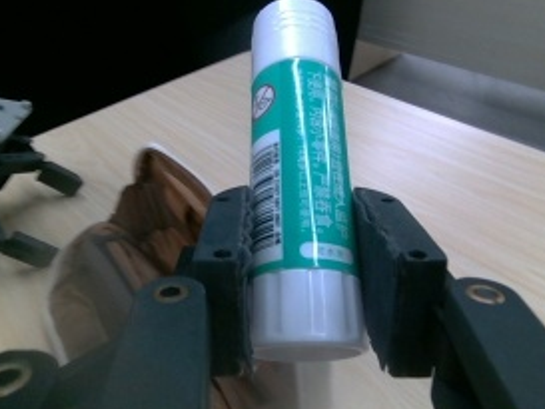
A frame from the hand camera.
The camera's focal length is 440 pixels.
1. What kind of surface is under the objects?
A light wood-grain tabletop
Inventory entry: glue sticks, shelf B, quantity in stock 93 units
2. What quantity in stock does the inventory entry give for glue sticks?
93 units
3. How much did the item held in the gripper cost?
The photo doesn't show what it cost, so I can't tell.
4. i need the depth for the green-and-white glue stick at x=300, y=172
10 centimetres or so.
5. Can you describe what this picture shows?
A dark gripper holds a white tube with a green label above a light wooden table, with an open brown-lined pouch behind it.
6. How far into the scene is the point at x=268, y=114, counting from the camera?
The point at x=268, y=114 sits about 12 centimetres away.
7. The point at x=492, y=118 is how far from the camera?
180 centimetres.
